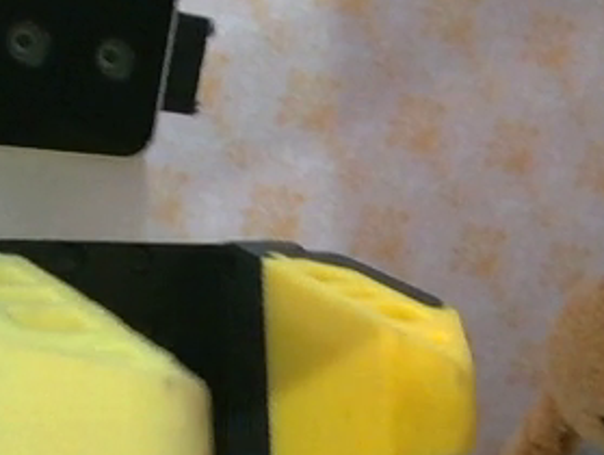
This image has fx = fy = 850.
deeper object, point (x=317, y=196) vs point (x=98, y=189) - Point (x=317, y=196).
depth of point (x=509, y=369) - 76.6 cm.
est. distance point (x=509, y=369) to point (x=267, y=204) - 27.4 cm.
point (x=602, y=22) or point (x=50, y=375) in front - Point (x=50, y=375).
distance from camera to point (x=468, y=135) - 73.8 cm.
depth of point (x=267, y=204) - 69.1 cm.
